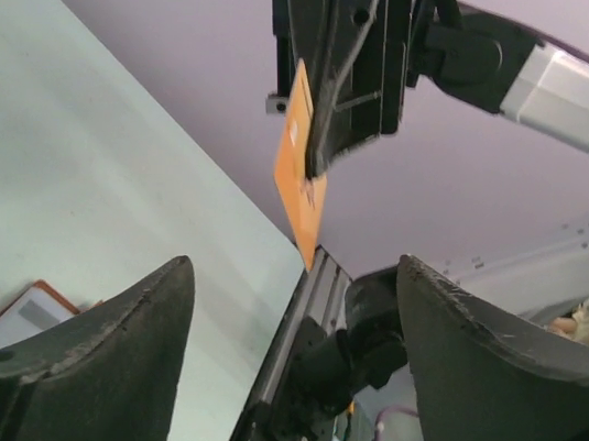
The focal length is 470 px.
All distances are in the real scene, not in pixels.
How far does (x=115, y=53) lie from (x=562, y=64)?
2.112 feet

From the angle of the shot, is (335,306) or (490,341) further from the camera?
(335,306)

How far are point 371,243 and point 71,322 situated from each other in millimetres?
693

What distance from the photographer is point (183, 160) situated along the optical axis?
2.047ft

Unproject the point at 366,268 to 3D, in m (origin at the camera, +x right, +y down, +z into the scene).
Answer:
(0.119, 0.080, 0.783)

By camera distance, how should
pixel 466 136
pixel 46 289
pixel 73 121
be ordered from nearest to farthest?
1. pixel 46 289
2. pixel 73 121
3. pixel 466 136

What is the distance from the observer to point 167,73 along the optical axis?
2.394 ft

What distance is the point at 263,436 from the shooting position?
401 mm

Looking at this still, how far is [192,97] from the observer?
28.95 inches

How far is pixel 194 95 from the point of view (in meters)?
0.73

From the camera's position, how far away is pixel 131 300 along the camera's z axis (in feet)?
0.35

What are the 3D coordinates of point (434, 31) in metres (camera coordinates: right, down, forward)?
(0.088, -0.119, 0.293)

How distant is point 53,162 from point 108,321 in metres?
0.39

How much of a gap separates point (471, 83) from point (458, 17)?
4.2 centimetres

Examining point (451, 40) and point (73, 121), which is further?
point (73, 121)

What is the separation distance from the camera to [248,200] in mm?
691

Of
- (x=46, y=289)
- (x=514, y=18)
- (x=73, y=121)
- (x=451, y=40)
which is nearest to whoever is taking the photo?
(x=451, y=40)

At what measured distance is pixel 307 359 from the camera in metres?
0.48

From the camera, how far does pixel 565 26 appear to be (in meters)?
0.58

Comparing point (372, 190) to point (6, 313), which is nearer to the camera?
point (6, 313)

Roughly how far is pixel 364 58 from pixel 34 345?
0.685ft

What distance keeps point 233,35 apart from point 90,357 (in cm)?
68.7

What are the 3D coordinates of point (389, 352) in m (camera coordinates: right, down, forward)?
(0.083, 0.115, 0.413)
